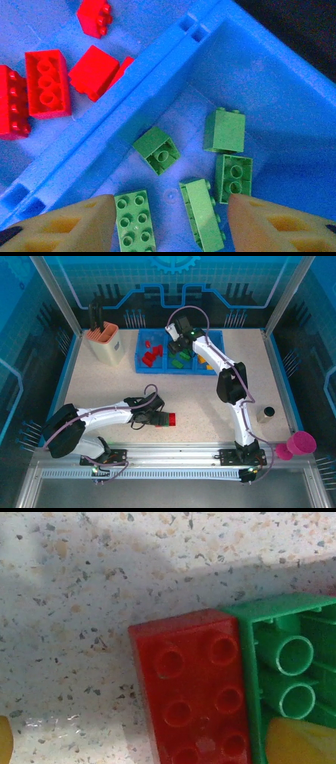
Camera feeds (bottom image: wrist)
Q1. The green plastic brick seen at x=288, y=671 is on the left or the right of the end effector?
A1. right

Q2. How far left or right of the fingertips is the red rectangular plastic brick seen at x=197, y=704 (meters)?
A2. right by 0.02m

